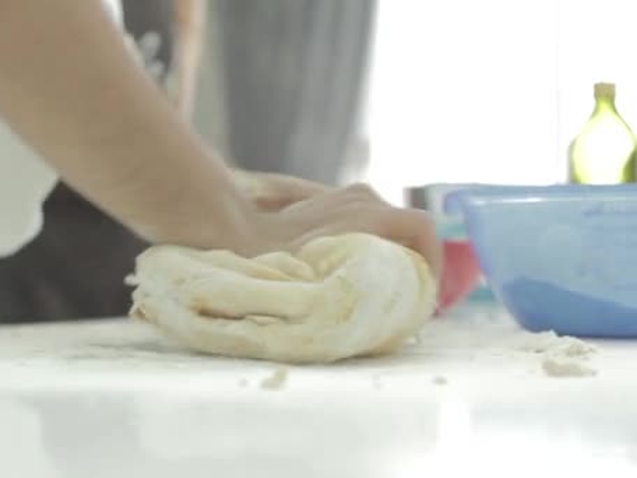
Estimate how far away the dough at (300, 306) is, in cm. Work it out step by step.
Edge pixels: (129, 312), (437, 291)
True size: about 18.5 cm
Apparent size = sqrt((437 - 129)^2 + (312 - 291)^2) = 309 px
Focal length: about 2000 px
Distance from the camera = focal length * true size / apparent size = 2000 * 18.5 / 309 = 119.7 cm
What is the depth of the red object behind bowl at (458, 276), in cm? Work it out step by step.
Edge pixels: (448, 240), (442, 312)
True size: about 5.8 cm
Apparent size = sqrt((448 - 442)^2 + (312 - 240)^2) = 72 px
Distance from the camera = focal length * true size / apparent size = 2000 * 5.8 / 72 = 161.1 cm
